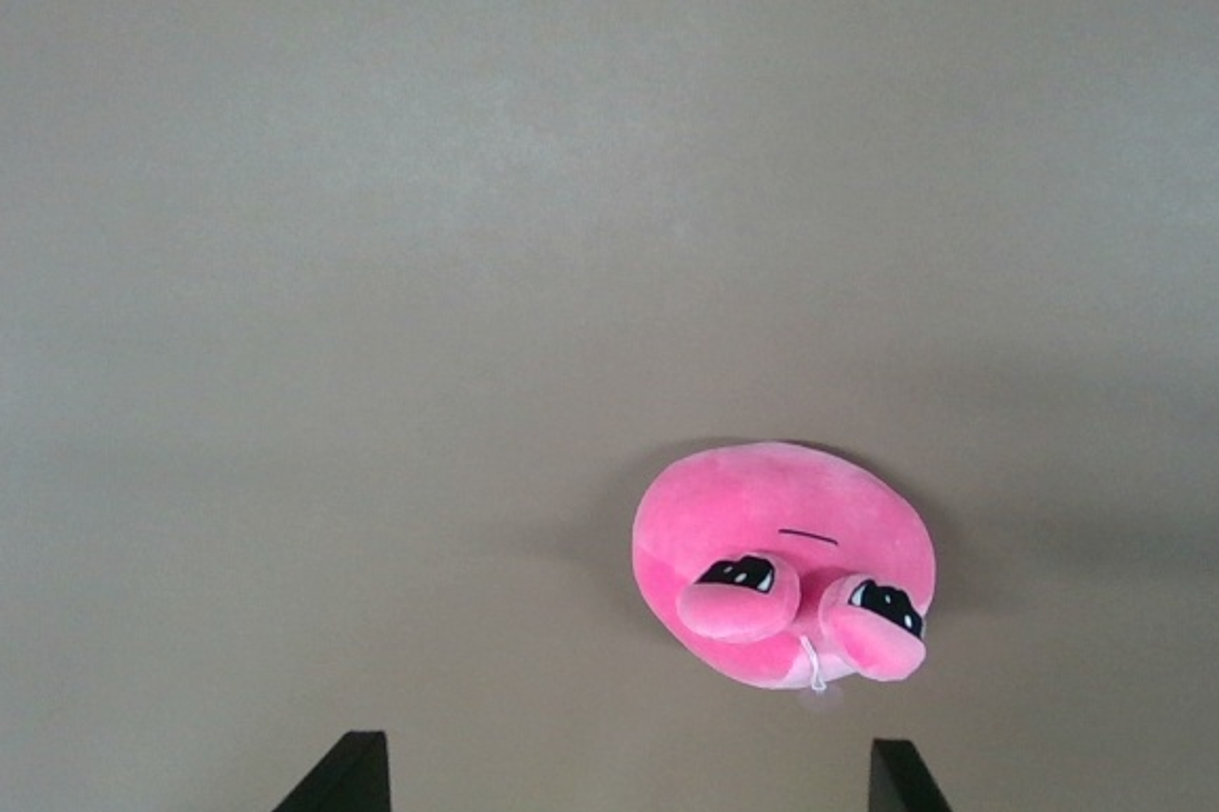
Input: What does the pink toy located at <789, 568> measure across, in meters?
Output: 0.183 m
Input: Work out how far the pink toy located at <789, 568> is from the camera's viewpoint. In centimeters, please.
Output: 42.4 cm
